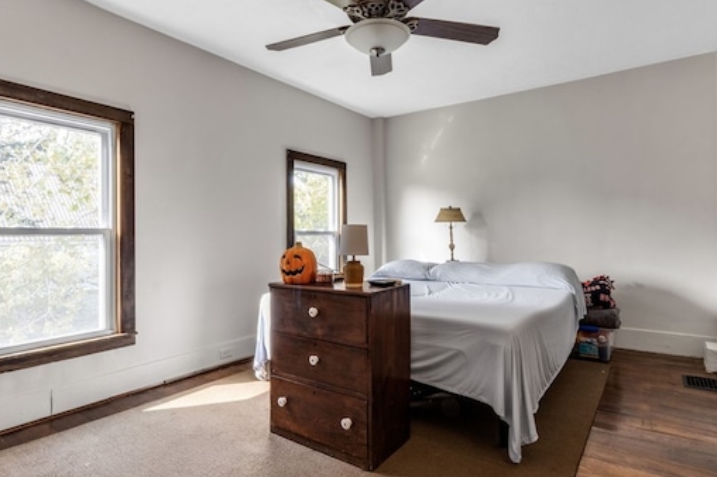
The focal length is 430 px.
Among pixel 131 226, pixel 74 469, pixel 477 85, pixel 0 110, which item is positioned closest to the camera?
pixel 74 469

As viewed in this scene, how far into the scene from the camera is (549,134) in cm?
463

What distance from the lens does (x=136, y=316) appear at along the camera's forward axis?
3173 millimetres

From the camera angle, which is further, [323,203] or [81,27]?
[323,203]

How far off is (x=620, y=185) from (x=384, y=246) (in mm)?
2777

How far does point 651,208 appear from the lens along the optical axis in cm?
412

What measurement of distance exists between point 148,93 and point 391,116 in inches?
128

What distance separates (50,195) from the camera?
2.78 m

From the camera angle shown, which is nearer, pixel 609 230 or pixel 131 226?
pixel 131 226

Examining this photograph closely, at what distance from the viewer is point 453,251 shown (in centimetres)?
522

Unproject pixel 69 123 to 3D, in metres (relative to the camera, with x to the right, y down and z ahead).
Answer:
(-1.92, -0.76, 2.88)

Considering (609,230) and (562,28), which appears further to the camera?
(609,230)

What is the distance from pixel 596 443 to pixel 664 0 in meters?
2.89

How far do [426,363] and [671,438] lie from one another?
139 cm

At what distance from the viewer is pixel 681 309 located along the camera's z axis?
3.97 m

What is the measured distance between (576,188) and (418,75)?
1991mm

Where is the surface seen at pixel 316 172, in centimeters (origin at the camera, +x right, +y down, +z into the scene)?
(-48, -75, 500)

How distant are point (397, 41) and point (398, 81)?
189cm

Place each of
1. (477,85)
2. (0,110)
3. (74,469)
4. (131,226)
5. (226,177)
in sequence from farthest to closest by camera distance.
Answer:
(477,85), (226,177), (131,226), (0,110), (74,469)

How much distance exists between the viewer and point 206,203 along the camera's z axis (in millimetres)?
3685

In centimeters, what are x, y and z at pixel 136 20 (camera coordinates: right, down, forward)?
(-162, -159, 317)

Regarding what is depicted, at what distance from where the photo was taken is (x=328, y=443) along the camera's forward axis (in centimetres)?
221

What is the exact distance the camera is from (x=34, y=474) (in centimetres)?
205
